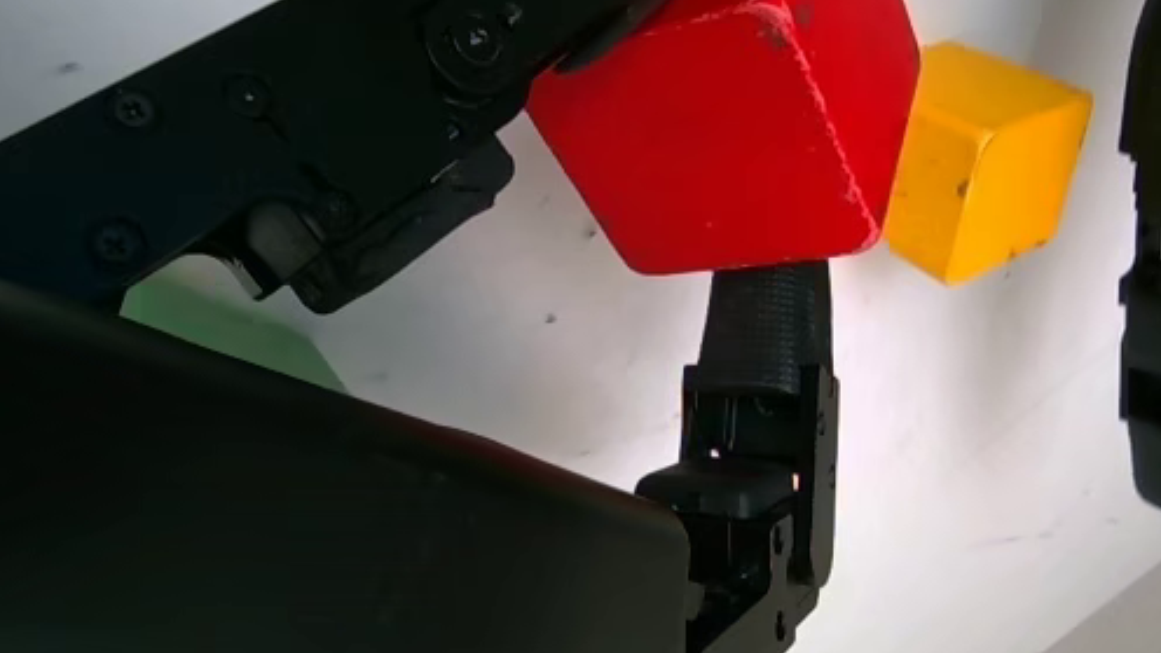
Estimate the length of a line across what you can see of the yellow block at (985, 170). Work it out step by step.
Physical span ≈ 6.5 cm
Opposite edges: (958, 281), (1012, 63)
Span in pixels = √((1012 − 958)² + (281 − 63)²) = 225 px
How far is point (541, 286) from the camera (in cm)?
24.2
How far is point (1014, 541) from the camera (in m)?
0.555
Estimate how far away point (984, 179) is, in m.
0.237
